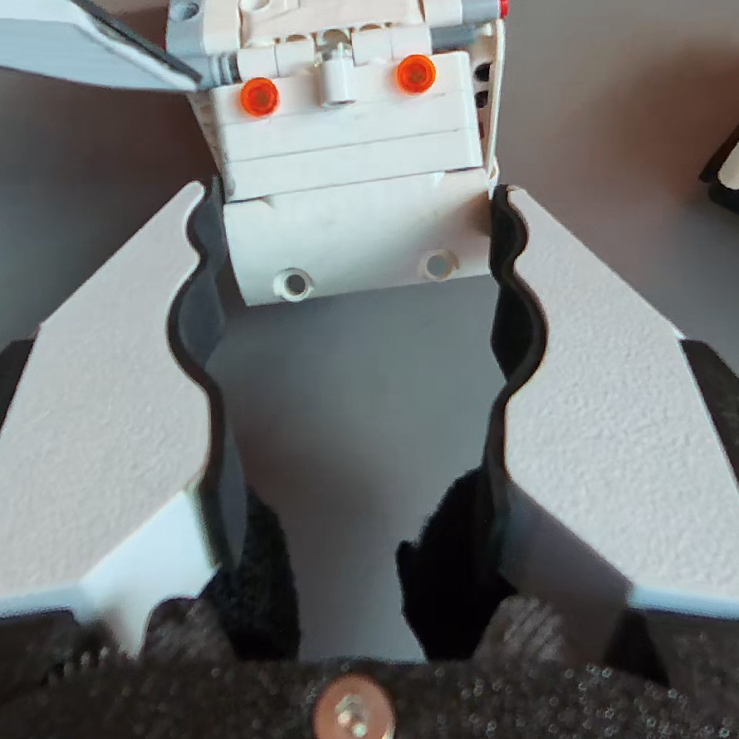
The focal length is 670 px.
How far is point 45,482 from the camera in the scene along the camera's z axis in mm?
75

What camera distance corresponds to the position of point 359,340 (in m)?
0.180

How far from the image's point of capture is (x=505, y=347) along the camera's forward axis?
10.9 centimetres

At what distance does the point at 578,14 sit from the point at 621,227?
8.0 cm

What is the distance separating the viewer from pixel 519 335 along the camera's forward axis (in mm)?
102

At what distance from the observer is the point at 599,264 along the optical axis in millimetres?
105

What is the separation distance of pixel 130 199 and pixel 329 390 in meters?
0.087

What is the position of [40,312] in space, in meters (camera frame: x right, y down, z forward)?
(-0.094, -0.018, 0.190)

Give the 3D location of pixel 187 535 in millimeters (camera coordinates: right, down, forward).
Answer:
(-19, 16, 73)

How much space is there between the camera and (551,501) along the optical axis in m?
0.073

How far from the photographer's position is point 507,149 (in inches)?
7.56

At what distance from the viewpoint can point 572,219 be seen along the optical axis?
0.184 meters

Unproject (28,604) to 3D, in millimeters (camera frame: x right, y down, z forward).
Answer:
(-31, 20, 66)

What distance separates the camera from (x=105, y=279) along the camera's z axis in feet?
0.335
